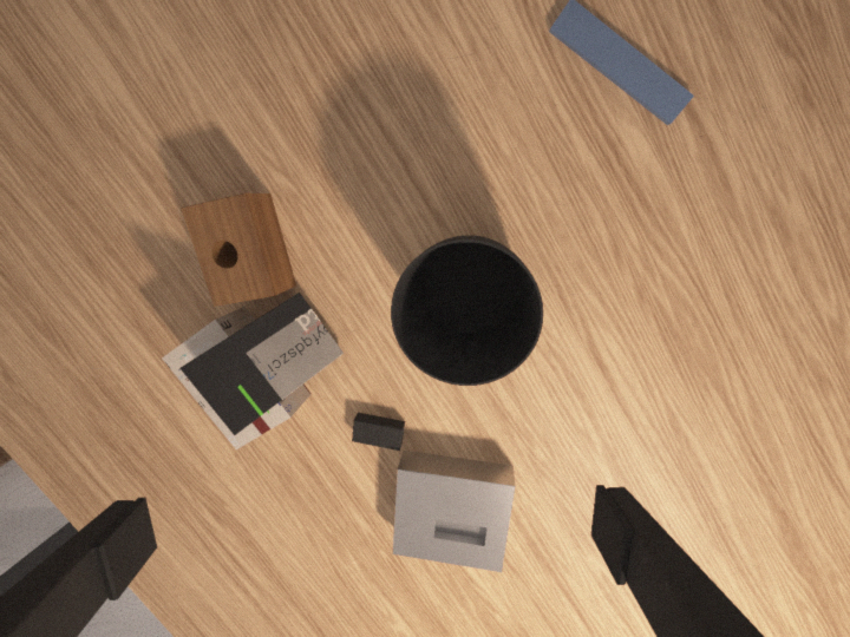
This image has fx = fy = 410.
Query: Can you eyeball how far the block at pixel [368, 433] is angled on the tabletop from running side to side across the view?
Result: roughly 8°
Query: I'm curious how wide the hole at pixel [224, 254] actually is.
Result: roughly 2.1 centimeters
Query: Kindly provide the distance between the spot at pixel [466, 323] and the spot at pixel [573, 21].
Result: roughly 21.8 centimeters
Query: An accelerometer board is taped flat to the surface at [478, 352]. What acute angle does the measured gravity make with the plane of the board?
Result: roughly 6°
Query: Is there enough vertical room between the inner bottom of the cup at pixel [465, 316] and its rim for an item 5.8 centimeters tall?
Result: yes
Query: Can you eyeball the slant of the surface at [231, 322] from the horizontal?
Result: roughly 90°
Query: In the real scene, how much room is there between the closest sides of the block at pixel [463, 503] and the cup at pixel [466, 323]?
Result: roughly 11.4 centimeters
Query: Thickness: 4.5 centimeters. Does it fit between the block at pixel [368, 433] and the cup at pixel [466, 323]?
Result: yes
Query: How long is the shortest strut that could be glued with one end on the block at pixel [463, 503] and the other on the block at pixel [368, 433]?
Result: roughly 0.8 centimeters
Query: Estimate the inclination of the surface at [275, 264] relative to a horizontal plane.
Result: roughly 90°
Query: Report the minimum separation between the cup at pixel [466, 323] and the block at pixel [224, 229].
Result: roughly 10.1 centimeters
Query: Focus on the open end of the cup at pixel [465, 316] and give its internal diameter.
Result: roughly 9.0 centimeters
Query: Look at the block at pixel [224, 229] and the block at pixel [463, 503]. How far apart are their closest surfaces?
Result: roughly 17.8 centimeters
